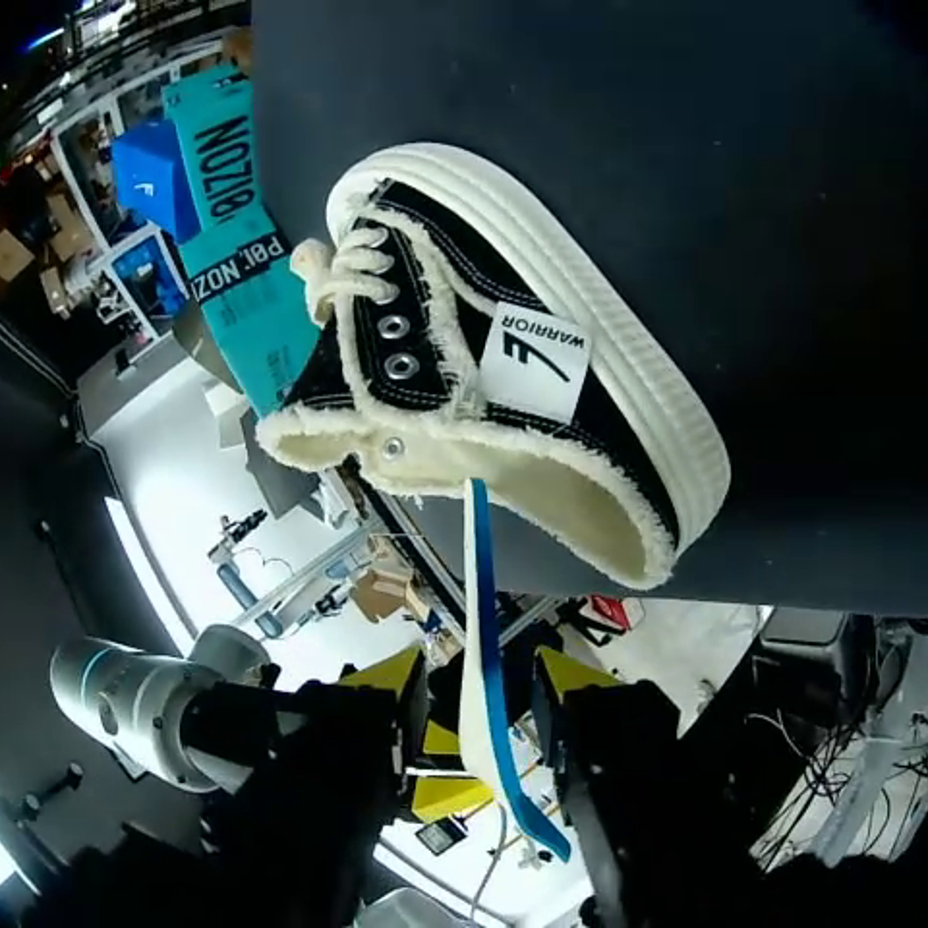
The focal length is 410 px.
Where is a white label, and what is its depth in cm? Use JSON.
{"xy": [534, 362], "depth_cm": 12.9}
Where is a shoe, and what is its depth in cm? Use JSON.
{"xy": [478, 352], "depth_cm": 13.2}
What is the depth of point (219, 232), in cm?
41.2
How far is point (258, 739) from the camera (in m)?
0.17
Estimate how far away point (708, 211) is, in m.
0.09
